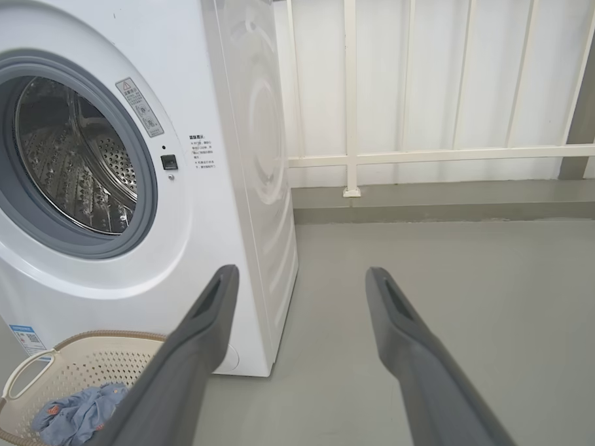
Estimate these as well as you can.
viewer distance to the white railing seen at x=462, y=155: 1.165 m
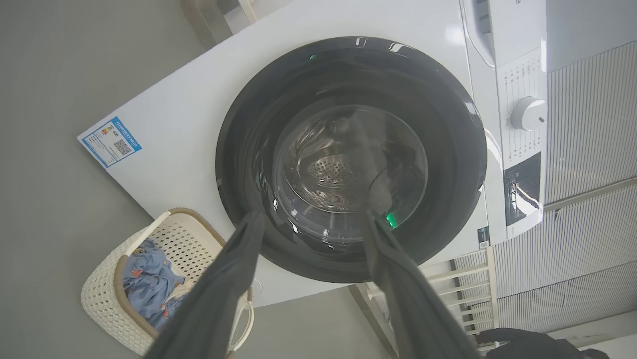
viewer distance to the round dial seen at x=528, y=113: 0.402 m
